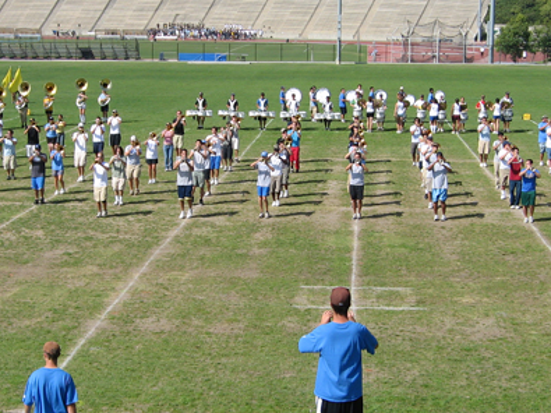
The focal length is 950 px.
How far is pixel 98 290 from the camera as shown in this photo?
16484 millimetres

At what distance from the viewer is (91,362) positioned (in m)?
13.0

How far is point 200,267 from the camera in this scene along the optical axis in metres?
18.0

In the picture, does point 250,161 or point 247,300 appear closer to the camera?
point 247,300

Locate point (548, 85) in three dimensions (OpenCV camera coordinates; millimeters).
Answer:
(14436, -6374, 49781)

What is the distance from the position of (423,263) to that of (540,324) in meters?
3.92

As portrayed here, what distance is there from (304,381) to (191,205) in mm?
10722

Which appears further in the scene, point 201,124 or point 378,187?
point 201,124

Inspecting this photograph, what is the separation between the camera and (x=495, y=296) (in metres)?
16.1

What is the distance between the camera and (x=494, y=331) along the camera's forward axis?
14.3 m

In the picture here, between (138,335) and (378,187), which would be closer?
(138,335)

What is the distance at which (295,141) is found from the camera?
26434mm

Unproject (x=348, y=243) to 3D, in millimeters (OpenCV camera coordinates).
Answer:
(1516, 769, 19850)

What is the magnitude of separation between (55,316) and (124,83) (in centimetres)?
3809

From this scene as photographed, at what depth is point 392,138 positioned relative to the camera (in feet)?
112

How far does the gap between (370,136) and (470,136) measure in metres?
3.68

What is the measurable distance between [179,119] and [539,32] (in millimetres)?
45849

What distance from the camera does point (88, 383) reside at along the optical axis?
40.2 feet

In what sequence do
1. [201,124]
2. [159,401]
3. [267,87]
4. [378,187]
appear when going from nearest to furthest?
[159,401] → [378,187] → [201,124] → [267,87]

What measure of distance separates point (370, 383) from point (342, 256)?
662 centimetres

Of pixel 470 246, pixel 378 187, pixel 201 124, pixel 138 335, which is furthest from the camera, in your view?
pixel 201 124

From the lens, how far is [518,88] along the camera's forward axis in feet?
158

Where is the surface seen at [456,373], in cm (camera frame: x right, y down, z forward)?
(240, 220, 1263)
